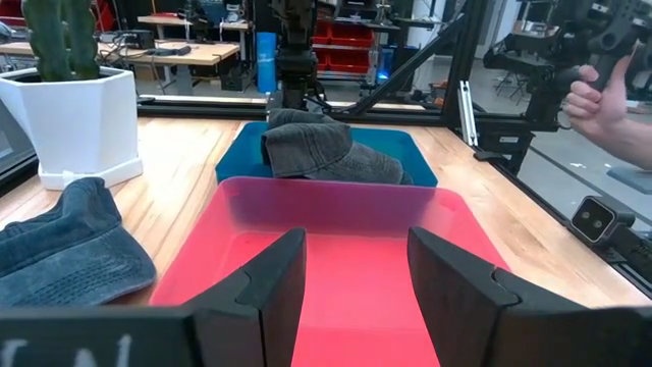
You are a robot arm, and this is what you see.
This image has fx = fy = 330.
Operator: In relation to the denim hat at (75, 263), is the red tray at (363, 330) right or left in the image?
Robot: right
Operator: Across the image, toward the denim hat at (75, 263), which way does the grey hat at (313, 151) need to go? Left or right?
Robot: left
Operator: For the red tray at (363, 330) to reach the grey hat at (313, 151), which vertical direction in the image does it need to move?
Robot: up
